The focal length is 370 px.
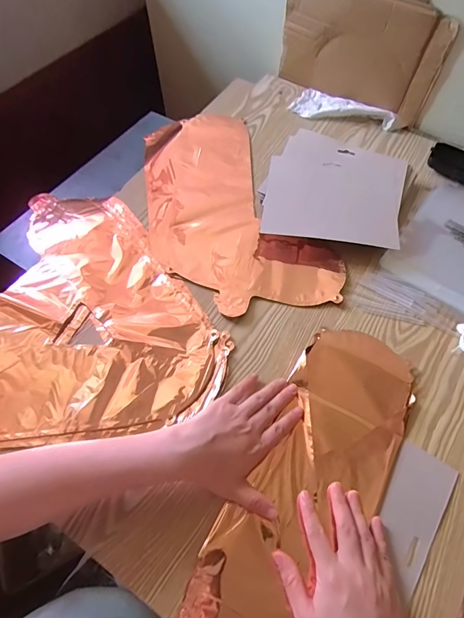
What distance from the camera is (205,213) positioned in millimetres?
584

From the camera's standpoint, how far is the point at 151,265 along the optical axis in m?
0.530

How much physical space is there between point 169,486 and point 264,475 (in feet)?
0.334

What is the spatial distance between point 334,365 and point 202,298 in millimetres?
192

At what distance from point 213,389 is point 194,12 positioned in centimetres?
92.7

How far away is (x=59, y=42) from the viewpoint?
1012 mm

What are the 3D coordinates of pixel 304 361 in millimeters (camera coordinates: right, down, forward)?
(88, 64, 454)

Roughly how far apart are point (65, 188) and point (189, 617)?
1.981 feet

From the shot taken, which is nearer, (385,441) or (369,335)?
(385,441)

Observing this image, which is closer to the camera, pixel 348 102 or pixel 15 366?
pixel 15 366

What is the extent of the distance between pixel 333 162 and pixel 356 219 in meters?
0.111

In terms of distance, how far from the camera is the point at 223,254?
536 millimetres

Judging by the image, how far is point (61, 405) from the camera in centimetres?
43.0

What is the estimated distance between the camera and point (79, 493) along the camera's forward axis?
0.329 metres

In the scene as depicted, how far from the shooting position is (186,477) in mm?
355

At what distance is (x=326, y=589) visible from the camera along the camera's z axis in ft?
1.064

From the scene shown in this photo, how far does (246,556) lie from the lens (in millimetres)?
364

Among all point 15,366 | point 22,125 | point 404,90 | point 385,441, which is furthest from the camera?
point 22,125

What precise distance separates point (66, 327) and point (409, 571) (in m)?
0.464

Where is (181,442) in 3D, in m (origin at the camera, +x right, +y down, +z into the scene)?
(-0.049, 0.128, 0.358)

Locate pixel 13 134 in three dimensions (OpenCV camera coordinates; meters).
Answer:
(-0.461, -0.368, 0.789)

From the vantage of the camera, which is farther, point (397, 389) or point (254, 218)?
point (254, 218)

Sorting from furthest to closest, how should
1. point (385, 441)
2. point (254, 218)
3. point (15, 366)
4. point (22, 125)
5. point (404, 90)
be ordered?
1. point (22, 125)
2. point (404, 90)
3. point (254, 218)
4. point (15, 366)
5. point (385, 441)
